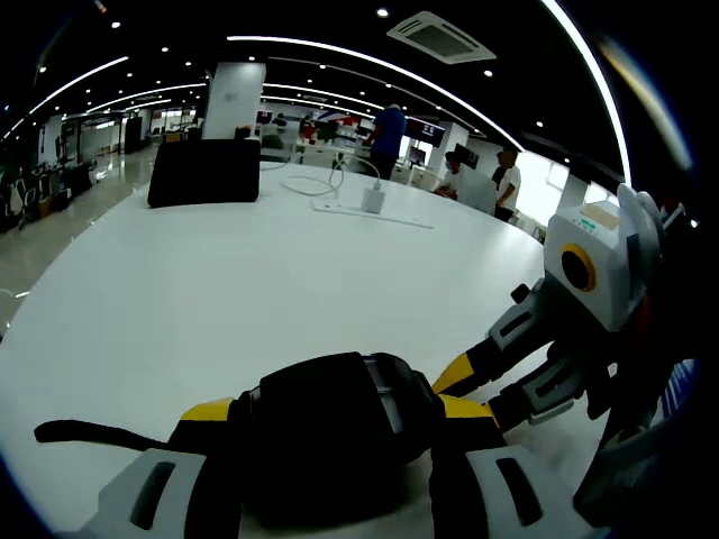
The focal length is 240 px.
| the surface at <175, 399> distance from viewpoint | 0.113 metres |
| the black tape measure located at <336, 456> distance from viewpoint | 0.061 metres |
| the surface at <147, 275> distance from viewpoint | 0.191 metres |
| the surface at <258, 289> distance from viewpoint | 0.223 metres |
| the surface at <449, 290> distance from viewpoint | 0.315 metres |
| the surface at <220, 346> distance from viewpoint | 0.159 metres |
